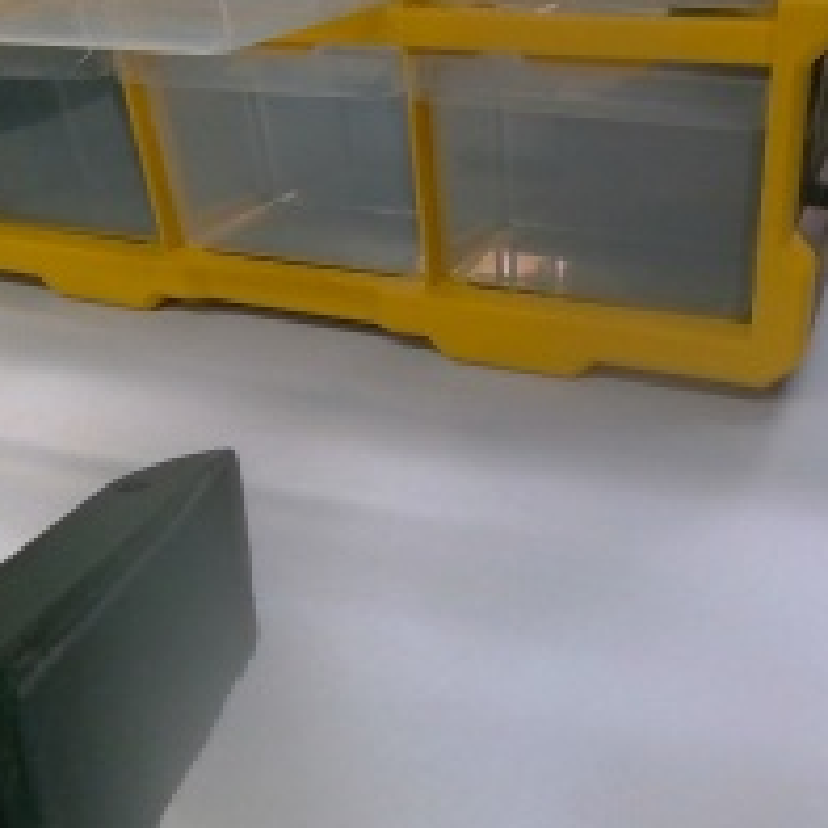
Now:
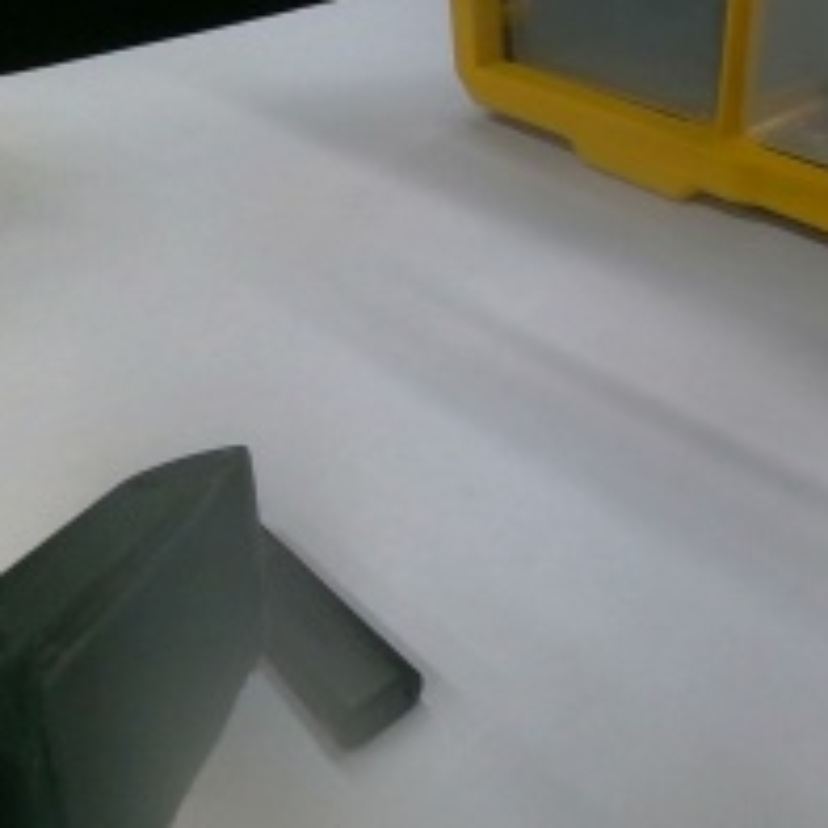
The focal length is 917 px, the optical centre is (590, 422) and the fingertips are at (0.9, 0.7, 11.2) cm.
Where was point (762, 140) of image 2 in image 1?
[207, 246]
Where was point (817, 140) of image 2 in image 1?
[246, 238]
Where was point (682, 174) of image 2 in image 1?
[143, 286]
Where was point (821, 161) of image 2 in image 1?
[253, 253]
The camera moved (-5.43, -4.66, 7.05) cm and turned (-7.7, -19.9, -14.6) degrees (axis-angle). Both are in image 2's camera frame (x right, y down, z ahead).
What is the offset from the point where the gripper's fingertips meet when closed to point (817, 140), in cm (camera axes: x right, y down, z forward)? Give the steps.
Match in image 1: (246, 238)
Lens distortion: small
Corrected for the turn = (246, 238) rotated by (7.7, 19.9, 14.6) degrees = (641, 79)
Disparity in x = 641 - 817 = -176 px
Pixels from centre = 641 - 590 = 51 px
Depth = (focal length × move right - pixels from centre × move ahead) / disparity = (917 × (-5.43) - 51 × 7.05) / (-176) = (-4979.31 - 359.55) / (-176) = -5338.86 / (-176) = 30.3 cm
Right of the camera = (x - centre x) × depth / focal length = (817 - 590) × 30.3 / 917 = 7.5 cm
Down from the camera = (y - centre y) × depth / focal length = (140 - 422) × 30.3 / 917 = -9.3 cm
From the fingertips = (right, down, depth) - fingertips = (7.5, -9.3, 30.3) - (0.9, 0.7, 11.2) = (6.6, -10.0, 19.1) cm
Between the fingers? no
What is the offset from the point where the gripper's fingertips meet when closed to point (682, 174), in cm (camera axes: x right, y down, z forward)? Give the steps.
Match in image 1: (143, 286)
Lens distortion: small
Corrected for the turn = (143, 286) rotated by (7.7, 19.9, 14.6) degrees = (540, 111)
Disparity in x = 540 - 682 = -142 px
Pixels from centre = 540 - 590 = -50 px
Depth = (focal length × move right - pixels from centre × move ahead) / disparity = (917 × (-5.43) - (-50) × 7.05) / (-142) = (-4979.31 - (-352.5)) / (-142) = -4626.81 / (-142) = 32.6 cm
Right of the camera = (x - centre x) × depth / focal length = (682 - 590) × 32.6 / 917 = 3.3 cm
Down from the camera = (y - centre y) × depth / focal length = (174 - 422) × 32.6 / 917 = -8.8 cm
From the fingertips = (right, down, depth) - fingertips = (3.3, -8.8, 32.6) - (0.9, 0.7, 11.2) = (2.4, -9.5, 21.4) cm
Between the fingers? no
